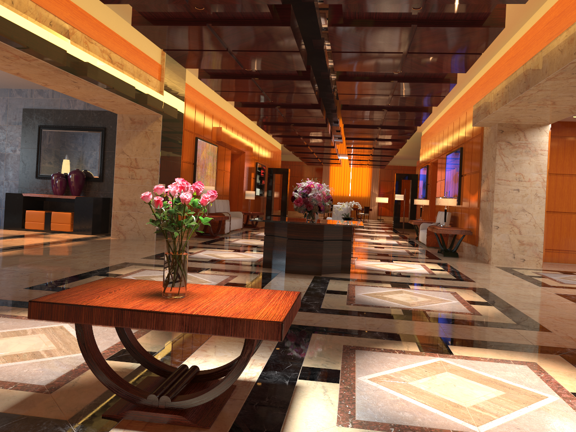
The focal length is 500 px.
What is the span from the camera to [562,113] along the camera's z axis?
8.41 metres

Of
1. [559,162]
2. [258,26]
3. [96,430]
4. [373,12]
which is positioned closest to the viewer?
[96,430]

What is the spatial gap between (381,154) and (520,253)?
525 inches

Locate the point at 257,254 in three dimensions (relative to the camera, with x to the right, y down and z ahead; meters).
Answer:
(-0.56, 1.09, 9.26)

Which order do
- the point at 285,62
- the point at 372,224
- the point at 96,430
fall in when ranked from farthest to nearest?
1. the point at 372,224
2. the point at 285,62
3. the point at 96,430

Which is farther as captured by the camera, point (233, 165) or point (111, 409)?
point (233, 165)

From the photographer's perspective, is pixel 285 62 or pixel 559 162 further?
pixel 559 162

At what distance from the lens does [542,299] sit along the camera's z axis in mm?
6041

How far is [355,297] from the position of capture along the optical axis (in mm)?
5527

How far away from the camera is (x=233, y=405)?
2505mm

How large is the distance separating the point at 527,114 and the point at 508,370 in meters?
6.50

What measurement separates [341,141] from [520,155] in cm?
1620

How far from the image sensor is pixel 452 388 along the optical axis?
2.91 m

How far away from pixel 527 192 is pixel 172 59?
8.00 metres

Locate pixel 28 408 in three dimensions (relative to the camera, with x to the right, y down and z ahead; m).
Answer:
(-1.23, 1.00, 2.36)

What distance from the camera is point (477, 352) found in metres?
3.65

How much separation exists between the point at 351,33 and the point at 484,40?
1.75 metres

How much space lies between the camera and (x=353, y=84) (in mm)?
9368

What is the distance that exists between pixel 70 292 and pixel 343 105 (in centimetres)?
1027

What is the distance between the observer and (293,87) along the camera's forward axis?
9.91m

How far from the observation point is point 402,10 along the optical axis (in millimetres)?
5968

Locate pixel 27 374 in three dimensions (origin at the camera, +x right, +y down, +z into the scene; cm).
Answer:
(-145, 100, 278)
